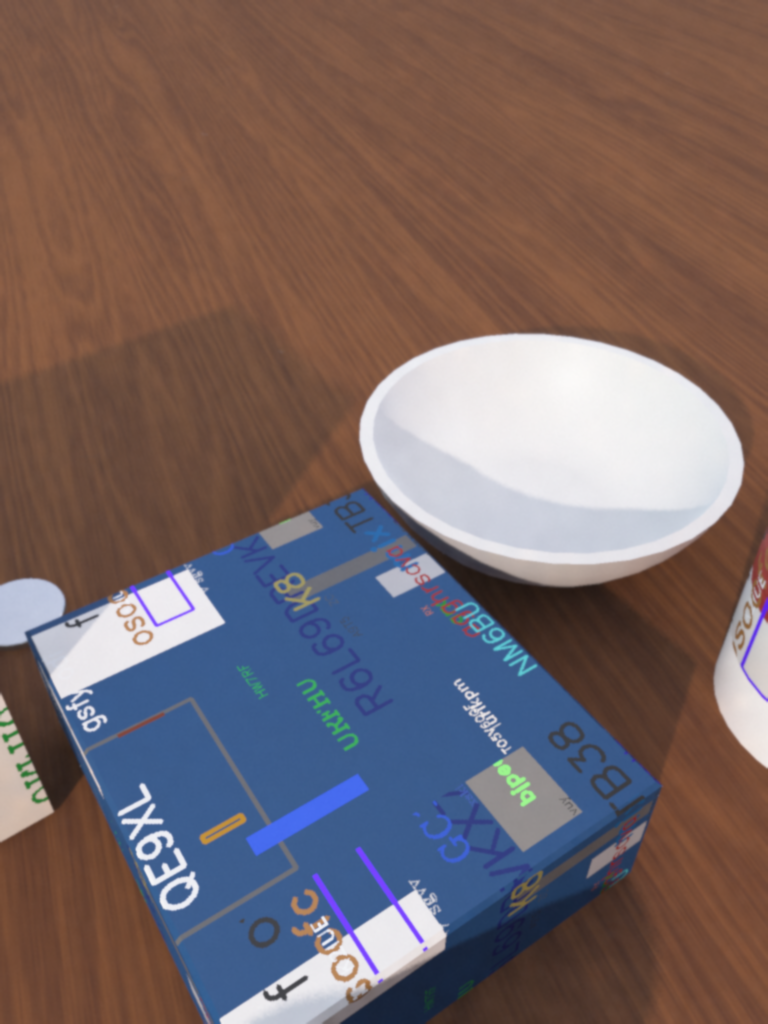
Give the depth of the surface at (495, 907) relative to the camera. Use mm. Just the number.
129

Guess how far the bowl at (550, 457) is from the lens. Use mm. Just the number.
242

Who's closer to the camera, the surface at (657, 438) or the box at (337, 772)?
box at (337, 772)

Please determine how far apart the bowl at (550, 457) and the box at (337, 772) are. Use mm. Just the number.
125

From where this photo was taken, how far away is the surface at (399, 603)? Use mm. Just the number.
169

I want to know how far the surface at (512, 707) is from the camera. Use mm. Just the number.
152

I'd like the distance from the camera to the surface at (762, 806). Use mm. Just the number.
170

